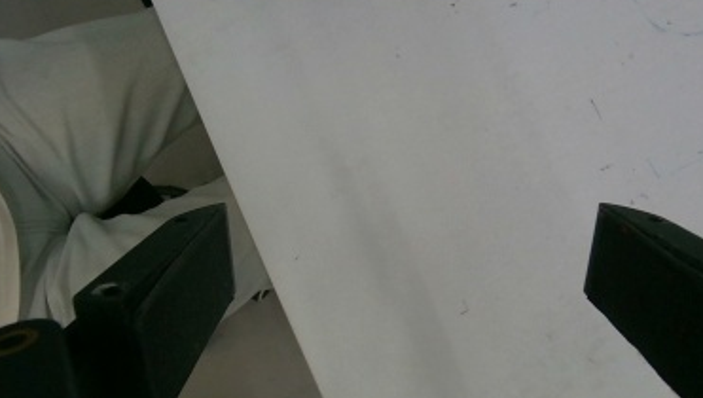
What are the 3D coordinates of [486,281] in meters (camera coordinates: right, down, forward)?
(0.082, 0.050, 0.246)

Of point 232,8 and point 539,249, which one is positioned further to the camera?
point 232,8

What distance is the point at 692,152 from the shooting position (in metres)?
0.249

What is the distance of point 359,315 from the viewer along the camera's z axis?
0.814 ft

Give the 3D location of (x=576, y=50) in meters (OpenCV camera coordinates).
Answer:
(0.149, -0.099, 0.264)

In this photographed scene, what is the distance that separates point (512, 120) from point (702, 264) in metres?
0.210

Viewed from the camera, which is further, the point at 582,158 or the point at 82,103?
the point at 82,103

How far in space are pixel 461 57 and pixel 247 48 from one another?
14.3cm

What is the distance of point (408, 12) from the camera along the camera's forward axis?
27.5 cm

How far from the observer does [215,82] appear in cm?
27.7

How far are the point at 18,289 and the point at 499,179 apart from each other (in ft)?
1.300

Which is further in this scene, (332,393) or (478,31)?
(478,31)

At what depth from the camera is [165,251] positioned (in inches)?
2.99

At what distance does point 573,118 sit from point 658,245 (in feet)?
0.700

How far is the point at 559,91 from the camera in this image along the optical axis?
26.1 cm

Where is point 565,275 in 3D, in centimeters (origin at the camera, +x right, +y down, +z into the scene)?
(13.0, 4.7, 24.3)

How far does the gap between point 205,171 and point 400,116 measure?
0.725 metres

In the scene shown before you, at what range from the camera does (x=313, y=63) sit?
0.899 feet

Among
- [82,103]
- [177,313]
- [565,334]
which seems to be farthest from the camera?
[82,103]

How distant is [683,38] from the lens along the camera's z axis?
0.261m

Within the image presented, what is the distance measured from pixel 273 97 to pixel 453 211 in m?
0.138

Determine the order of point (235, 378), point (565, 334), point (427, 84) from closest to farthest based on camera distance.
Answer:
point (565, 334) < point (427, 84) < point (235, 378)

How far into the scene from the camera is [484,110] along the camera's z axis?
0.860ft
